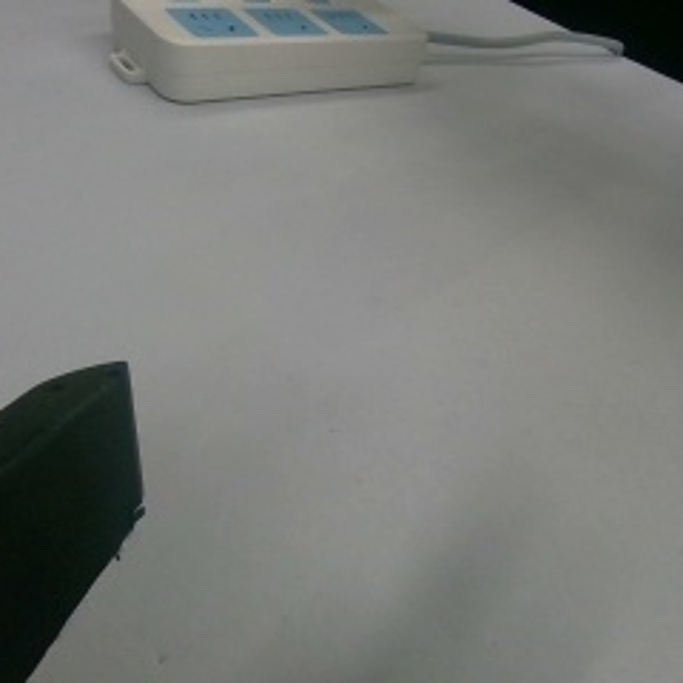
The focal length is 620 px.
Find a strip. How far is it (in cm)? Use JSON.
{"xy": [268, 44], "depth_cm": 29.5}
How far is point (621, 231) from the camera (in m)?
0.31
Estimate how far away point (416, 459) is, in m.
0.18
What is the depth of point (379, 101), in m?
0.34
